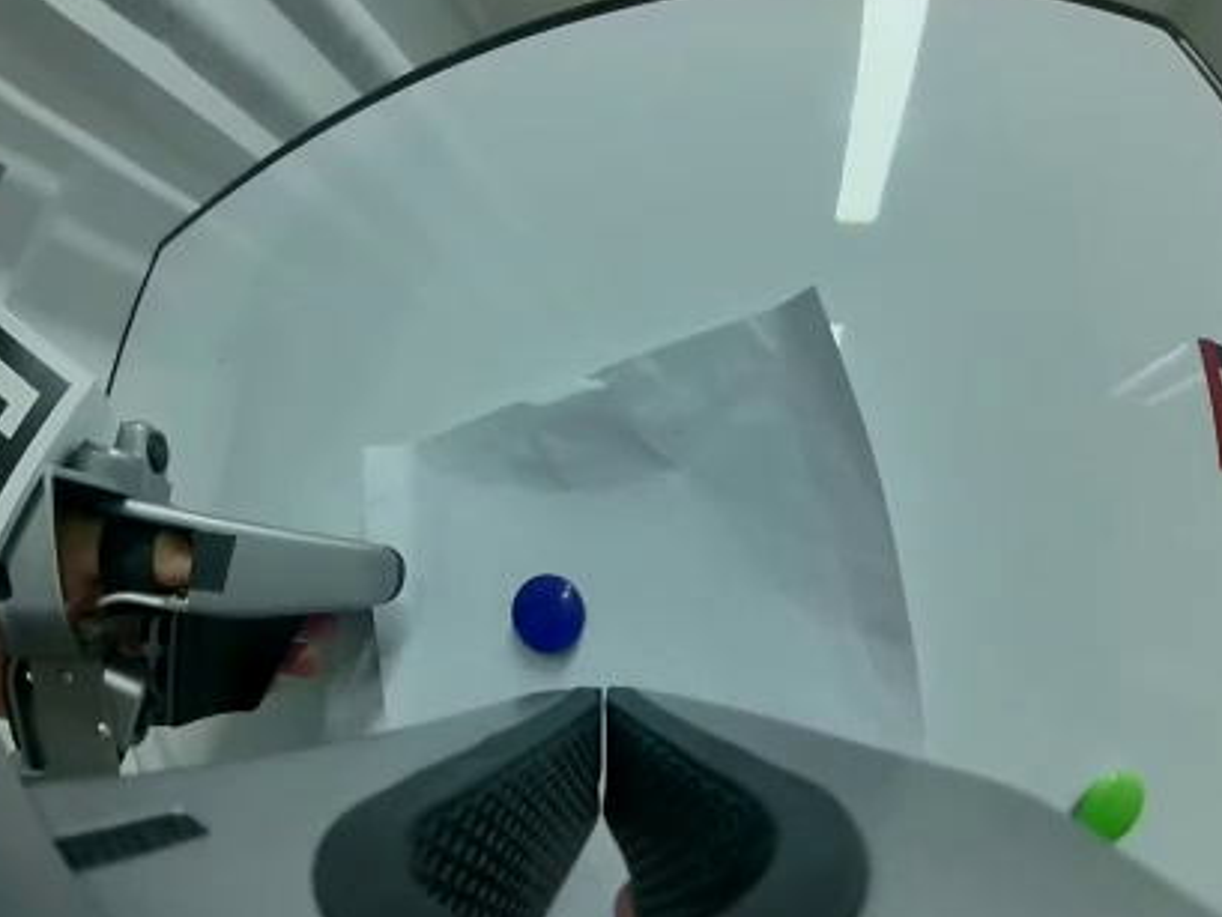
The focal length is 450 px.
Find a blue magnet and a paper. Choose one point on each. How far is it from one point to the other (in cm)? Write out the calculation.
Blue magnet: at (551, 613), depth ≈ 16.1 cm
Paper: at (688, 494), depth ≈ 16.2 cm
Gap across the image ≈ 6.7 cm
Depth gap = 16.2 - 16.1 = 0.1 cm
Total distance = sqrt(gap across the image^2 + depth gap^2) = sqrt(6.7^2 + 0.1^2) = 6.7 cm
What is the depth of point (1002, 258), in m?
0.140
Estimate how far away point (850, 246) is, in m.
0.163
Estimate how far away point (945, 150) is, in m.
0.156
